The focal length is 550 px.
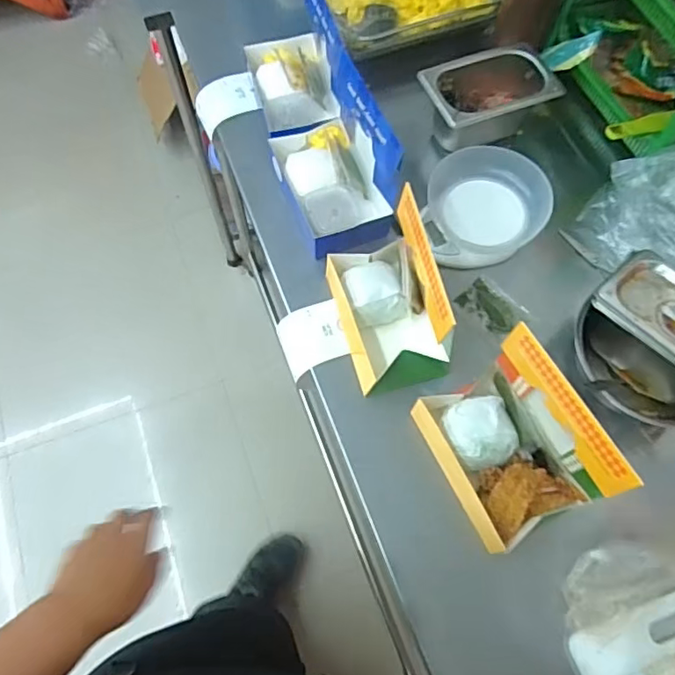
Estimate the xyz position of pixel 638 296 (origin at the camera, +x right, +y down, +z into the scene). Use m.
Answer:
(0.334, -0.045, 0.608)

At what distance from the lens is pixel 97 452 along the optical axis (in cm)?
166.9

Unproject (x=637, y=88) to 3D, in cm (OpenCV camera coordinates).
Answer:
(43.2, -35.8, 78.8)

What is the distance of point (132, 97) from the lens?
6.806 feet

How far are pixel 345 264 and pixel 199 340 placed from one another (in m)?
1.17

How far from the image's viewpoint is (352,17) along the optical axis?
888 mm

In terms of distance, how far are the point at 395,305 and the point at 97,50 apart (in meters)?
1.88

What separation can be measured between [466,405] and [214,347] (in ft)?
4.10

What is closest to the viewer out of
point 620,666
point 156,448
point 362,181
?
point 620,666

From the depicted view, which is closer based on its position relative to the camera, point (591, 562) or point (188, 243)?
point (591, 562)

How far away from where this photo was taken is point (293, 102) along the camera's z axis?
784 millimetres

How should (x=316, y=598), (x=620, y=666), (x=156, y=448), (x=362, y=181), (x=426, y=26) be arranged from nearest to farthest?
(x=620, y=666)
(x=362, y=181)
(x=426, y=26)
(x=316, y=598)
(x=156, y=448)

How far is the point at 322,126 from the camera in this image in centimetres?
76.2

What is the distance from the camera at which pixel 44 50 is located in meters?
2.12

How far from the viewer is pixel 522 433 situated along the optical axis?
0.60 metres

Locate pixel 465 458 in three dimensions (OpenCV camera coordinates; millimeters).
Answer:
(139, 131, 596)

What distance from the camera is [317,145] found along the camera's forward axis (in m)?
0.77

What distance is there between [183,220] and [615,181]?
1394mm

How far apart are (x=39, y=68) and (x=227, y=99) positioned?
5.800ft

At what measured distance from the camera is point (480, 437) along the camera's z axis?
0.60 metres

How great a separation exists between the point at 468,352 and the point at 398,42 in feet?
1.66

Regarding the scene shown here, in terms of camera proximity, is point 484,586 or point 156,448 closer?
point 484,586
